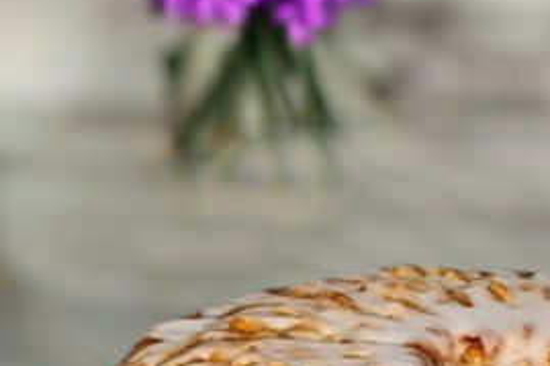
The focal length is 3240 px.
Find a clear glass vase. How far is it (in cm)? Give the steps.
Location: (250, 101)
Opposite edges: (164, 66), (332, 135)
Size in pixels = sqrt((332 - 164)^2 + (135 - 66)^2) = 182 px
True size: about 8.8 cm
Depth = focal length * true size / size in pixels = 3240 * 8.8 / 182 = 156.7 cm
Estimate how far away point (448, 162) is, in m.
1.607
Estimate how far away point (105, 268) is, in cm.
141.8
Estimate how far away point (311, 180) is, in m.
1.530
